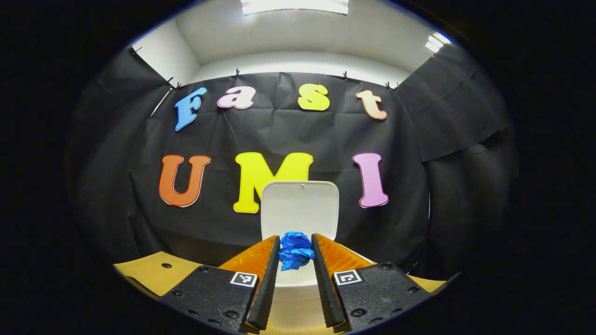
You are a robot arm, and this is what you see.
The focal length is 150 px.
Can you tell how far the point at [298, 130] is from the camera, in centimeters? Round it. 69 cm
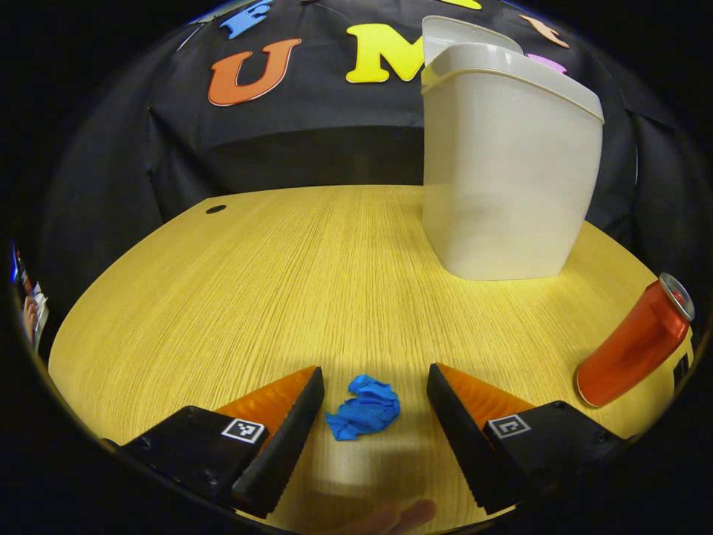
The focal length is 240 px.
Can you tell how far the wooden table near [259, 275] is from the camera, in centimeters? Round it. 25 cm
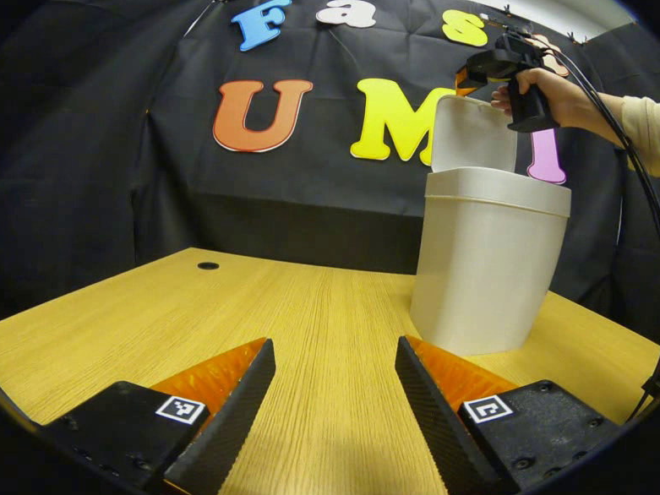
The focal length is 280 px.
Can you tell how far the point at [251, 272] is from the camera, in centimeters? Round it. 58 cm
